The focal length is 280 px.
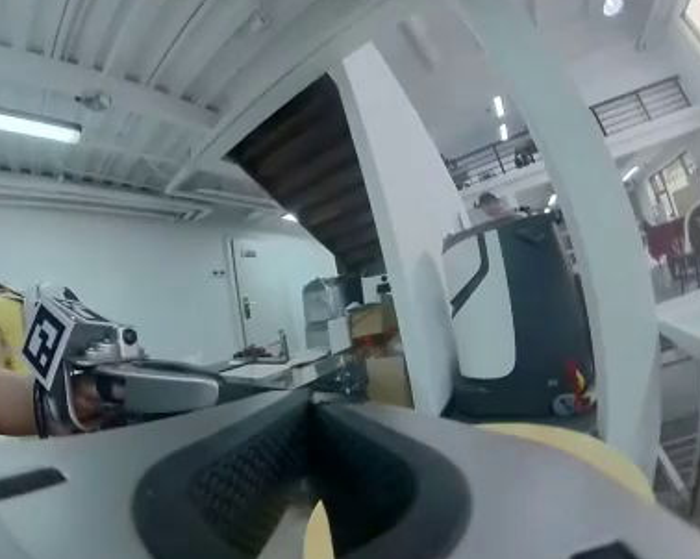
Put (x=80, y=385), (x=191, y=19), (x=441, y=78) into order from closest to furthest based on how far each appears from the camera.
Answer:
(x=80, y=385)
(x=191, y=19)
(x=441, y=78)

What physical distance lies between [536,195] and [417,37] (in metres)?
4.070

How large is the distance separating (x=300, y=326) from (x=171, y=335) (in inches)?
84.59

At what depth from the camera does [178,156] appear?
2360mm

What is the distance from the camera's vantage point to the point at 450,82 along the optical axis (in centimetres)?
505.6

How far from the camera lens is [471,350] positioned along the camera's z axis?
4.865ft

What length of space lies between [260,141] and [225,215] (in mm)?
1874

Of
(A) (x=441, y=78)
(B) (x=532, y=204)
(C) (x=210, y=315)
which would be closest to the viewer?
(C) (x=210, y=315)

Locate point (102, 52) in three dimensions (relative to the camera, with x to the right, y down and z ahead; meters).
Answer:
(-1.524, -1.436, 1.021)

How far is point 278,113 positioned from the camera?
6.708ft

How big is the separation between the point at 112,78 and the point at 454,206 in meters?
3.618

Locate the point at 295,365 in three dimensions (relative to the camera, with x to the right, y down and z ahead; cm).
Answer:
(-25.7, 42.1, 132.0)

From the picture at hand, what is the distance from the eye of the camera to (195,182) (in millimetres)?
2713

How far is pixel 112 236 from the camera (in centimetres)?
247.9

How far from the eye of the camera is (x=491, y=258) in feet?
4.542

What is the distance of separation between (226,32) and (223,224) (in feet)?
9.293

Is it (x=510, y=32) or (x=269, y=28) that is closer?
(x=510, y=32)

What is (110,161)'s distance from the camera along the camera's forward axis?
2.051 metres

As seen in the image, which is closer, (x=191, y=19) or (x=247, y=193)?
(x=191, y=19)

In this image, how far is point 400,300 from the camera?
4.698 feet

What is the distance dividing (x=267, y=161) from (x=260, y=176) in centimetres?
21.4

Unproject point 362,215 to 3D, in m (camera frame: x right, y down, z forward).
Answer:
(0.137, -0.683, 2.970)

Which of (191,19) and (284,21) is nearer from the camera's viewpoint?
(191,19)
